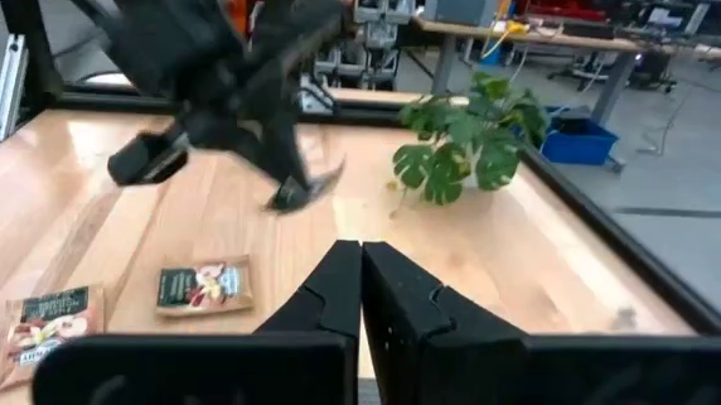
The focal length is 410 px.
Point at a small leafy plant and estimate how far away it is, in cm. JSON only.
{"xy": [473, 134], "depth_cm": 45.8}
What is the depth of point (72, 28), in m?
3.642
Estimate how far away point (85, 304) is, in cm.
31.3
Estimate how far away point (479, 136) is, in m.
0.461
